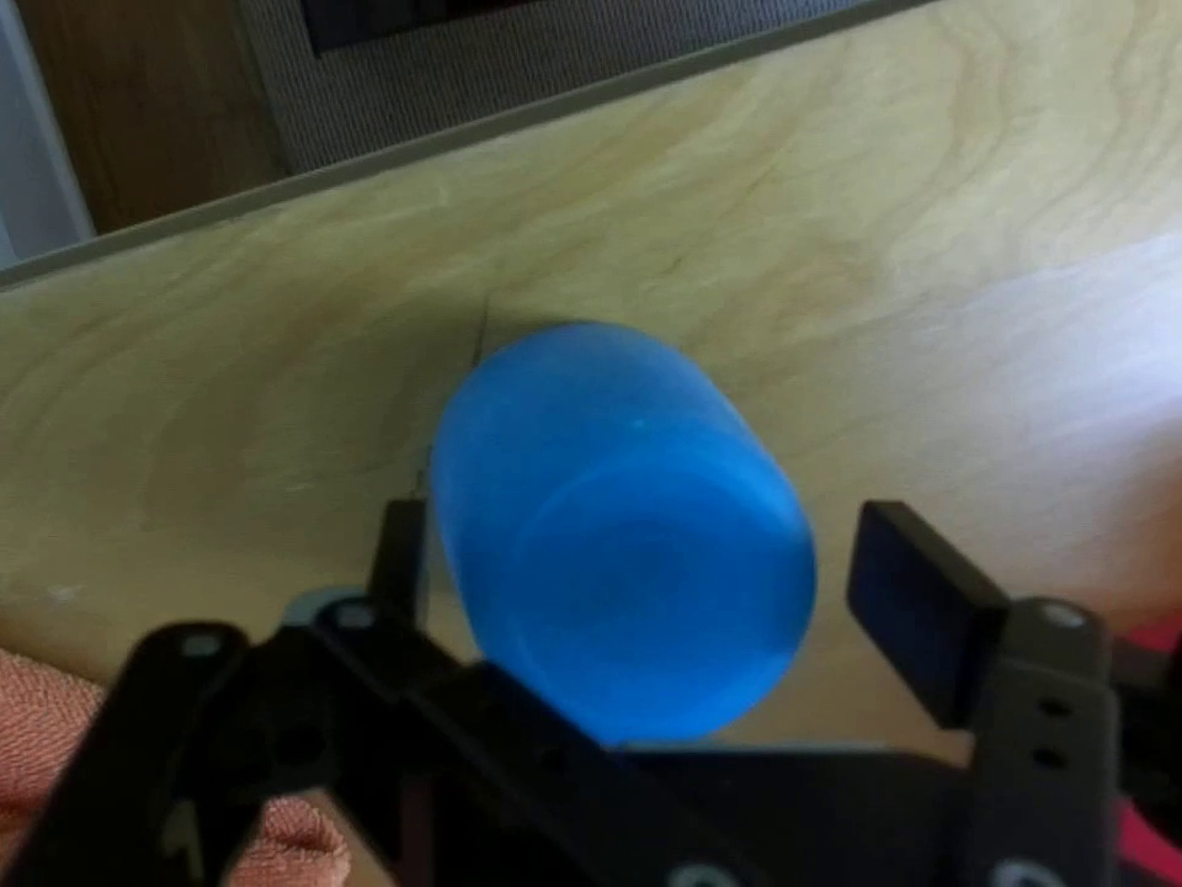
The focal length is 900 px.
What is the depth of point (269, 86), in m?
0.932
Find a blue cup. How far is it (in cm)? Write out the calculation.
Location: (617, 509)
Edge pixels: (477, 639), (750, 434)
Size in the image = √((750 - 477)² + (639 - 434)²) = 341 px
Real size ≈ 5.9 cm
Distance = focal length × real size / size in the image = 900 × 5.9 / 341 = 15.6 cm
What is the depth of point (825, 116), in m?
0.208
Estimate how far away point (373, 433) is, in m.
0.222
